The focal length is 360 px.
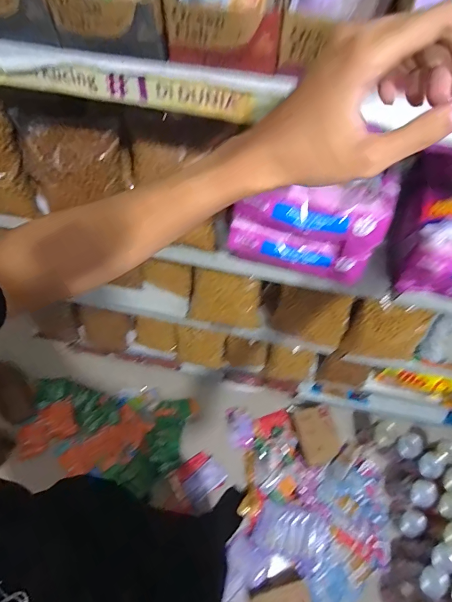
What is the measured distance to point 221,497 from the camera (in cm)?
120.5

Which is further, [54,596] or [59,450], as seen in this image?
[59,450]

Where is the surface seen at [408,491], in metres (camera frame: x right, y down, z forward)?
(0.560, 0.585, 1.116)

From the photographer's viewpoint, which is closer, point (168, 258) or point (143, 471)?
point (168, 258)

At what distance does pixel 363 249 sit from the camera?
478 mm

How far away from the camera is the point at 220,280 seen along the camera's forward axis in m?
0.76

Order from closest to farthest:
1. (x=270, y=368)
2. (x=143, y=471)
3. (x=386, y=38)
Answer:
(x=386, y=38), (x=270, y=368), (x=143, y=471)

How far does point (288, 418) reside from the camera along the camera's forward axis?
4.329ft

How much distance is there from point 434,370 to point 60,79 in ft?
2.83

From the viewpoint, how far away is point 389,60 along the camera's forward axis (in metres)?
0.20

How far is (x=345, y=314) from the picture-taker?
741mm

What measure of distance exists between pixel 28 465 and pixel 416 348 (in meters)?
1.25

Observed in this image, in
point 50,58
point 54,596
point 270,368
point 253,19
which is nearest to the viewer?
point 253,19

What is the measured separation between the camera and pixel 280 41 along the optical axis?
323mm

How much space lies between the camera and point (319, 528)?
3.762ft

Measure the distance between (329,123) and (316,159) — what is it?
0.82 inches

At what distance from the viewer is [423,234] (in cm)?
49.7

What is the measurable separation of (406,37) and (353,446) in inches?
50.52

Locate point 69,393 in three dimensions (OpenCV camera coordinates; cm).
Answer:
(-57.3, 33.9, 133.5)

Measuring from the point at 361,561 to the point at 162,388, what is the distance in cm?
84.2

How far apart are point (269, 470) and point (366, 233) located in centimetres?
99.9

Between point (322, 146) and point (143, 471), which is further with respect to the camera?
point (143, 471)

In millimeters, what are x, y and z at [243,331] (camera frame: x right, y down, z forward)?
(41, 74, 869)
